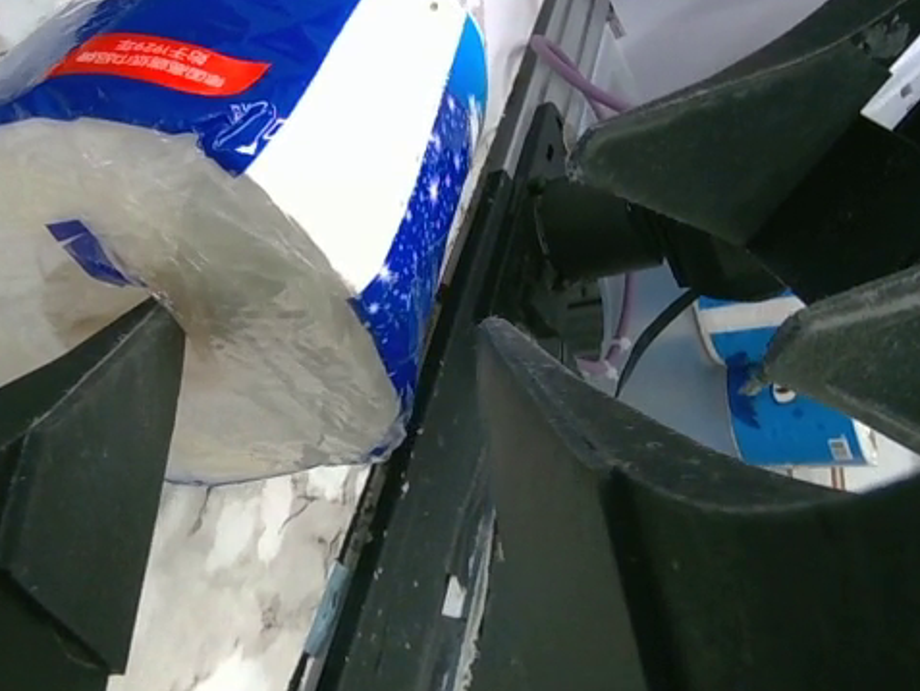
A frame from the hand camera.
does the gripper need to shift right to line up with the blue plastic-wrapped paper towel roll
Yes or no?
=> no
